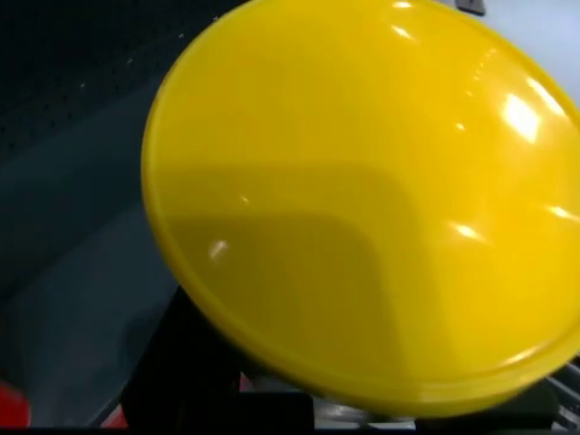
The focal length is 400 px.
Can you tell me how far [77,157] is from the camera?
444mm

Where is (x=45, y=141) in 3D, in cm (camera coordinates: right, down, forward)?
(-28.2, -8.7, 44.9)

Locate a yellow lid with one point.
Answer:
[383, 207]

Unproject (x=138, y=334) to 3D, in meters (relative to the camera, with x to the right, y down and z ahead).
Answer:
(-0.131, 0.101, 0.337)

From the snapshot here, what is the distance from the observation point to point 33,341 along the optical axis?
31.9cm

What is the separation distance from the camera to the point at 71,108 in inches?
18.26

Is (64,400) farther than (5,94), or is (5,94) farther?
(5,94)

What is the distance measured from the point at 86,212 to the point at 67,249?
47 millimetres

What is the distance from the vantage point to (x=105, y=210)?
40.7 centimetres

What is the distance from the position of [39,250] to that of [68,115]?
18.3 cm

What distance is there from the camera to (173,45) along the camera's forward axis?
1.844 feet

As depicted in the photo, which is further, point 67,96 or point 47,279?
point 67,96

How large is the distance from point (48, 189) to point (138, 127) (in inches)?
5.15

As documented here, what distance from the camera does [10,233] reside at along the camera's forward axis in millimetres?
374

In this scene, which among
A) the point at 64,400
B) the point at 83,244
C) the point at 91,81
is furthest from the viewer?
the point at 91,81

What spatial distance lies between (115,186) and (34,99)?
0.129 metres

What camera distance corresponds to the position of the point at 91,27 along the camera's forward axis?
1.446 ft

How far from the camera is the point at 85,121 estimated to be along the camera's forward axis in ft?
1.572
